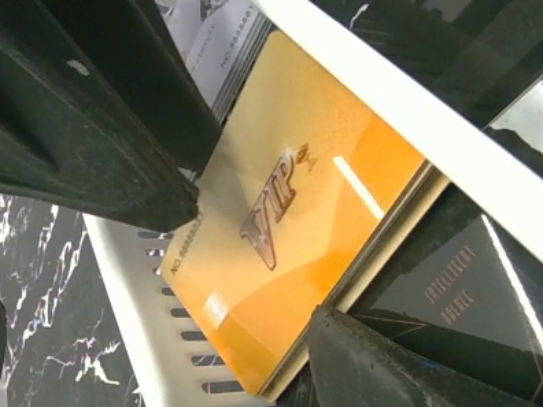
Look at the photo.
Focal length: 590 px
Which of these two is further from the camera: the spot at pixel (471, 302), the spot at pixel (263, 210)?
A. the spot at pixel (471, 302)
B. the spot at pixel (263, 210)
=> B
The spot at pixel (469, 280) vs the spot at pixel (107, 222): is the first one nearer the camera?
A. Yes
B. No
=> A
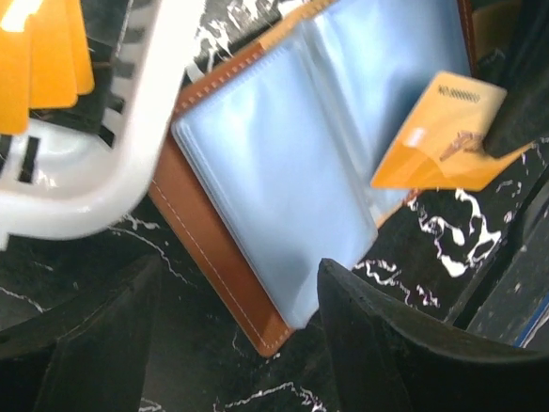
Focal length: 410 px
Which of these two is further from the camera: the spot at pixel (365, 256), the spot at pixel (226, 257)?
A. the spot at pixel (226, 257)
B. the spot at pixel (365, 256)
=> B
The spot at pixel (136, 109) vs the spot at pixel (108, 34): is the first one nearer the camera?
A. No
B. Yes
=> B
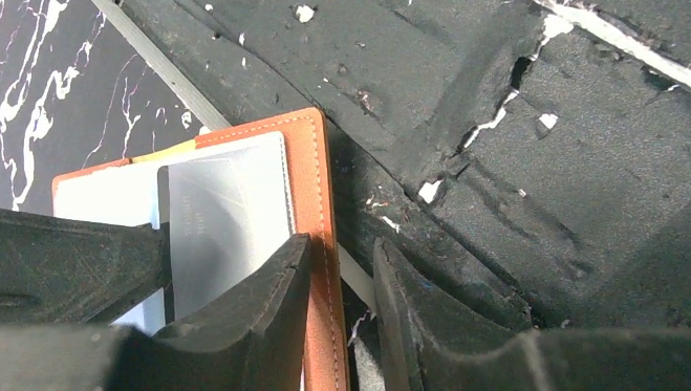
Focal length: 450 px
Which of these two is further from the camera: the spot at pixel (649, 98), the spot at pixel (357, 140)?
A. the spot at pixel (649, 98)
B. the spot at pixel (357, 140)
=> B
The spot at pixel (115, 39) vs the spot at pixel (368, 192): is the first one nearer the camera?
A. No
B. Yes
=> A
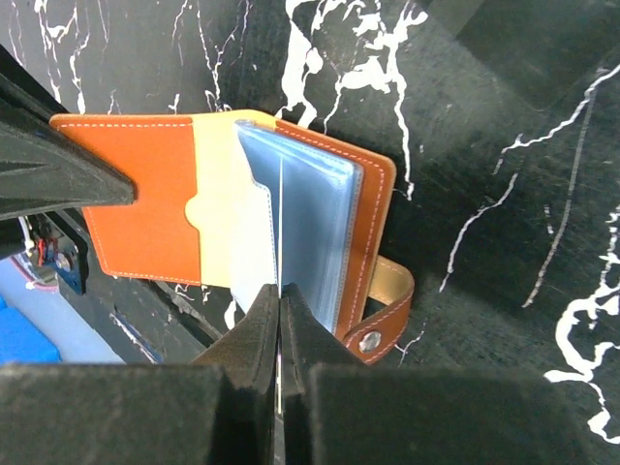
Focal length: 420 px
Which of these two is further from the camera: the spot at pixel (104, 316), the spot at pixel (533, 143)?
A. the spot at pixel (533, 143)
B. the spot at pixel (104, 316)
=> B
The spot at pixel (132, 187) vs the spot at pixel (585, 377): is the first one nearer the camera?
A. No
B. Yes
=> A
